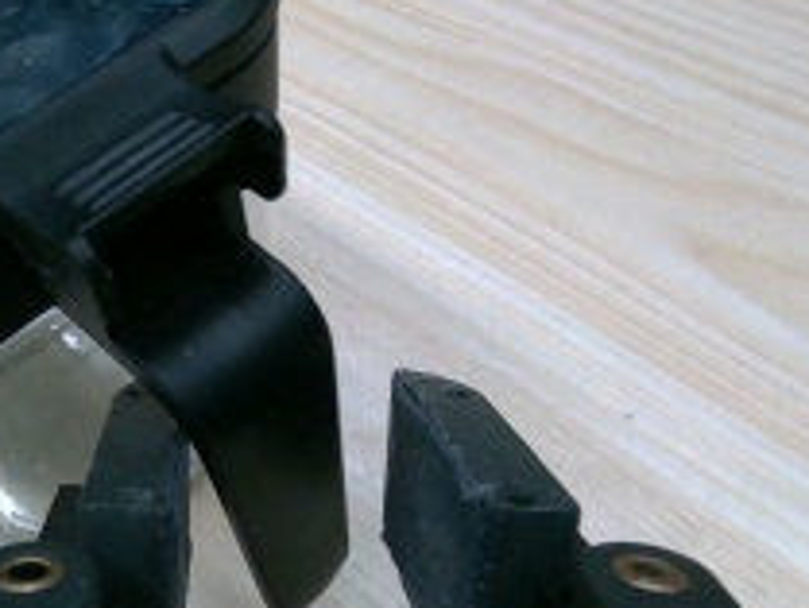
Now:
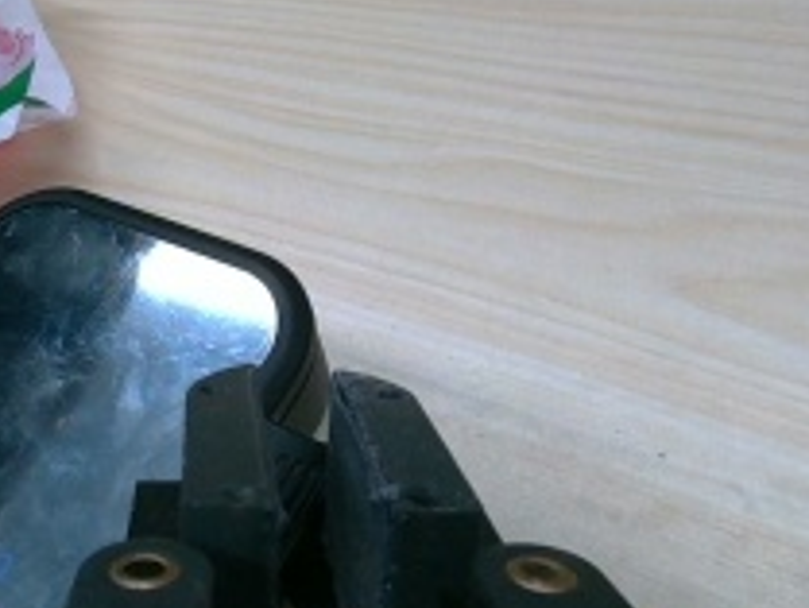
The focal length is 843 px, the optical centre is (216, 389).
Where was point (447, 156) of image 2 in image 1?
[479, 56]
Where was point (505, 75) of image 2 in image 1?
out of view
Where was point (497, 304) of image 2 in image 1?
[489, 213]
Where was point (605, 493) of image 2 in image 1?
[552, 438]
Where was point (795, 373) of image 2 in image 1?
[802, 369]
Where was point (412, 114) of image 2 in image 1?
[455, 6]
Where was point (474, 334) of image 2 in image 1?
[453, 237]
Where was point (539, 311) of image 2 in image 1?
[534, 233]
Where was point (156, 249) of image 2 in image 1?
out of view
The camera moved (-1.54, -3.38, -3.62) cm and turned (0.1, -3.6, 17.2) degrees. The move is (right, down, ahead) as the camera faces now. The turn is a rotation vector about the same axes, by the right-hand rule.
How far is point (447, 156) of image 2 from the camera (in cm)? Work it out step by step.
Match in image 1: (479, 56)
Lens distortion: small
Corrected for the turn = (479, 56) rotated by (-0.1, 3.6, -17.2) degrees = (424, -20)
Disparity in y = -20 - 156 = -176 px
Pixels from centre = -20 - 389 = -409 px
Depth = (focal length * move down - pixels from centre * move ahead) / disparity = (843 * (-3.38) - (-409) * (-3.62)) / (-176) = (-2849.34 - 1480.58) / (-176) = -4329.92 / (-176) = 24.6 cm
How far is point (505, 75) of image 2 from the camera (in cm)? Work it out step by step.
Match in image 1: out of view, so can't triangulate
Estimated depth ≈ 25.2 cm
